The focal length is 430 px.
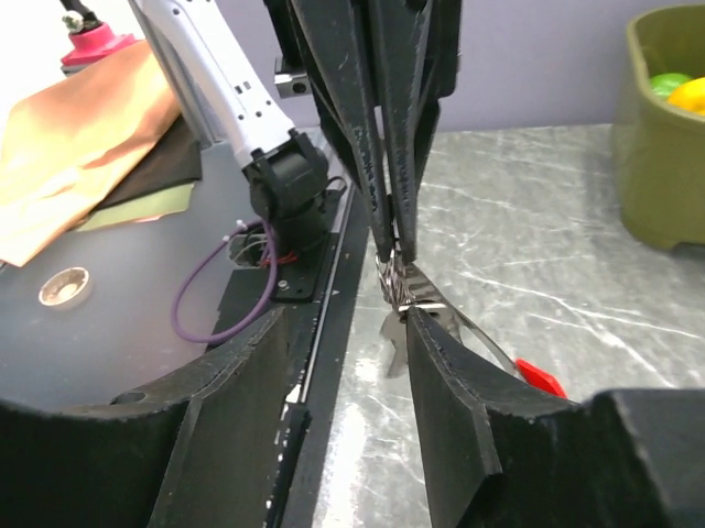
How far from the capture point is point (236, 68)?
43.4 cm

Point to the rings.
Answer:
(391,281)

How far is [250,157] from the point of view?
17.59 inches

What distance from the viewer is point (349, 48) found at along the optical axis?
13.0cm

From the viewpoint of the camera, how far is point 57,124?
772 millimetres

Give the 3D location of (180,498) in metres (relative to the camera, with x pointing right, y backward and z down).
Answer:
(-0.028, -0.066, 0.036)

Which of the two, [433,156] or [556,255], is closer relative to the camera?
[556,255]

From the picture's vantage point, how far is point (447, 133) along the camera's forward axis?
70.7 centimetres

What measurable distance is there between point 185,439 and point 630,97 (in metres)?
0.545

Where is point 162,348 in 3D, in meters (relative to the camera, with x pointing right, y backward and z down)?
(-0.225, -0.489, 0.098)

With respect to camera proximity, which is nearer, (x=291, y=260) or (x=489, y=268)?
(x=489, y=268)

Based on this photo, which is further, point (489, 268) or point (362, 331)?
point (489, 268)

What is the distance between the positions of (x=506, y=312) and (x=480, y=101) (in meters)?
0.396

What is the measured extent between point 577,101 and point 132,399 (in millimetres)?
761

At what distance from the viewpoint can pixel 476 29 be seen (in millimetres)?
618

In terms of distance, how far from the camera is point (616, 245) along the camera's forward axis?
1.622 feet

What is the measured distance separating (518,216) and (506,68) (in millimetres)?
256

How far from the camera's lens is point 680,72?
553mm

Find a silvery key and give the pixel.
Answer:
(393, 331)
